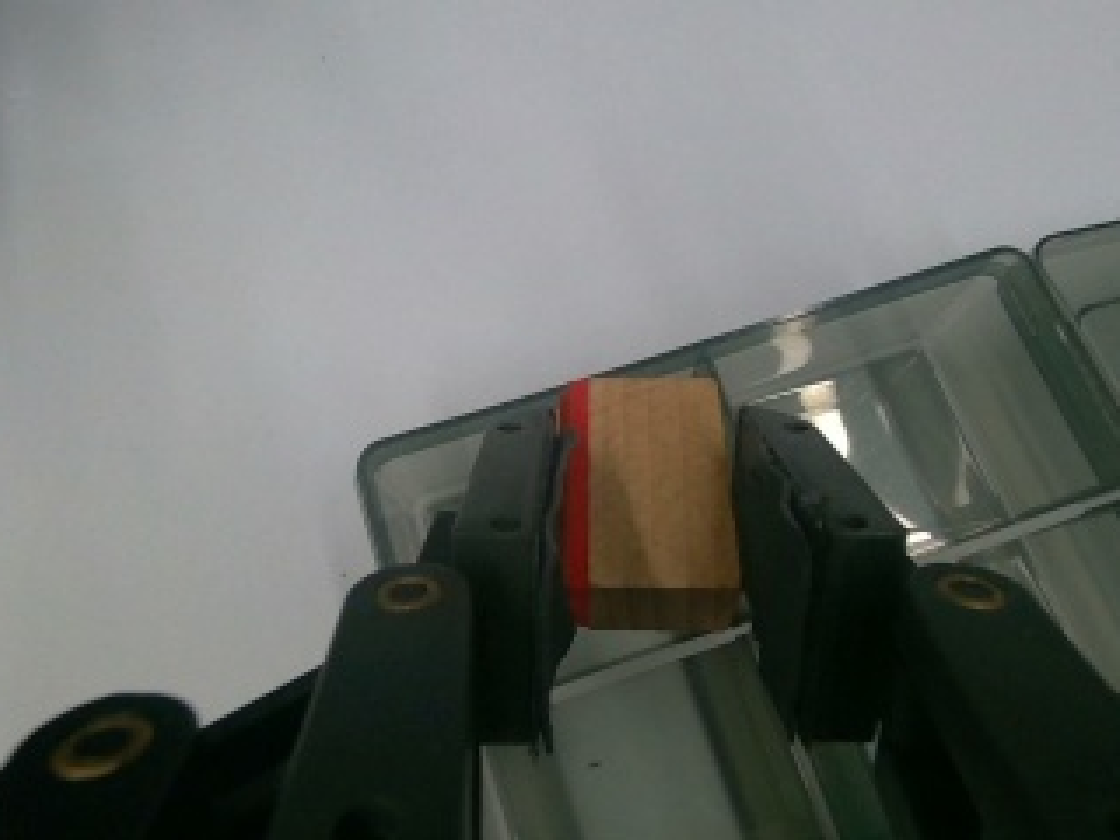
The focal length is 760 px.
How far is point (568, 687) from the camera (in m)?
0.16
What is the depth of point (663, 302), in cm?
18.6
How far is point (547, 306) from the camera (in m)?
0.19
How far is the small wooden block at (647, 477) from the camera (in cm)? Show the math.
Real size ~ 3.0 cm
Endpoints: (643, 380), (655, 628)
Size in pixels = sqrt((655 - 643)**2 + (628 - 380)**2) = 248 px
Depth = focal length * real size / size in pixels = 760 * 3.0 / 248 = 9.2 cm
